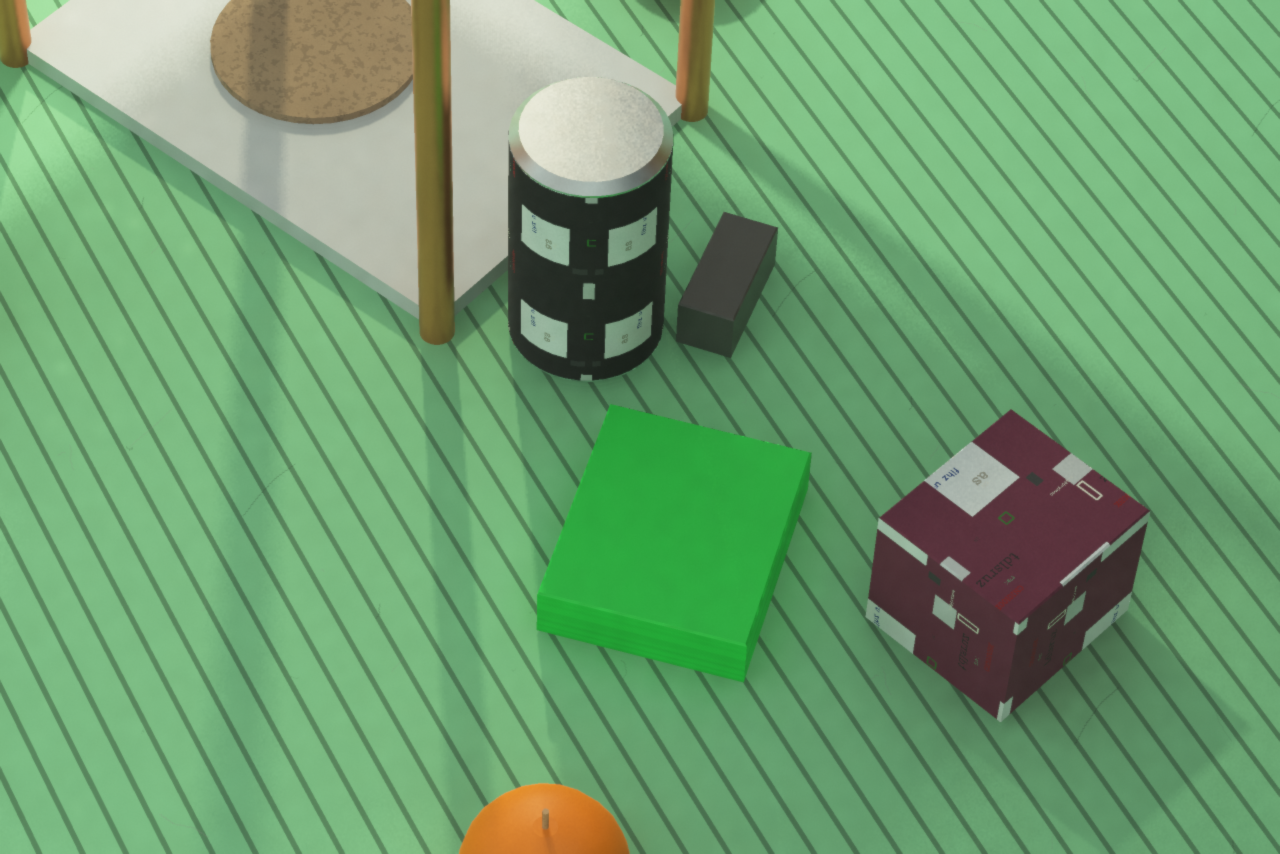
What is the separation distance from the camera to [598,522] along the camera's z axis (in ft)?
4.72

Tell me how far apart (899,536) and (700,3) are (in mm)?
291

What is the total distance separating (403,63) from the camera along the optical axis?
5.299ft

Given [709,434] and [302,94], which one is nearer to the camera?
[709,434]

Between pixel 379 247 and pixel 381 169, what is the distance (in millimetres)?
46

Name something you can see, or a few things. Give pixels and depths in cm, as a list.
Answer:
- coaster (313,56): 161.6 cm
- block (726,284): 152.2 cm

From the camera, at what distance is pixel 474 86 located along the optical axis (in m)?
1.61

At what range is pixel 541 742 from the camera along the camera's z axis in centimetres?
140.2

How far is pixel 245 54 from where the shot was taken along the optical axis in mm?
1616

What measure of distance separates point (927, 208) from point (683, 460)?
7.86 inches

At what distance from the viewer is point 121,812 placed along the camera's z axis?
4.515 ft

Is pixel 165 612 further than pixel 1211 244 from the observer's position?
No

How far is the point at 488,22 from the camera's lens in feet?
5.38

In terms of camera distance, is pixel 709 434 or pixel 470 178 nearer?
pixel 709 434

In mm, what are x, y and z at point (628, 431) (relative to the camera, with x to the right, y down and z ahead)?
(-5, 2, 1469)

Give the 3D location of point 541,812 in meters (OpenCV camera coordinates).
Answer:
(-0.036, 0.140, 1.312)

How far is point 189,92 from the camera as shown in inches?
63.20

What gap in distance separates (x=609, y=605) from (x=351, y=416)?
159 millimetres
